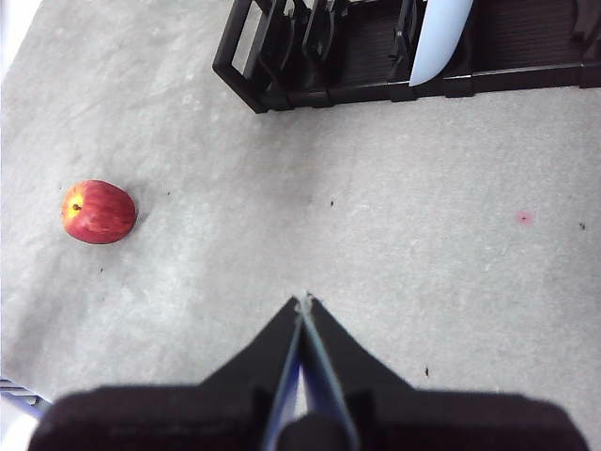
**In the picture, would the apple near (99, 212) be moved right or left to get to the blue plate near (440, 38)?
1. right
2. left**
1. right

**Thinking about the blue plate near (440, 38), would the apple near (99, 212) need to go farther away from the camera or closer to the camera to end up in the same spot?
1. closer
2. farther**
1. closer

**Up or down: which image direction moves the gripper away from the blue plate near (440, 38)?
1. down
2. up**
1. down

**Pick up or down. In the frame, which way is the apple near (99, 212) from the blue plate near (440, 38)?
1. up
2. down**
2. down

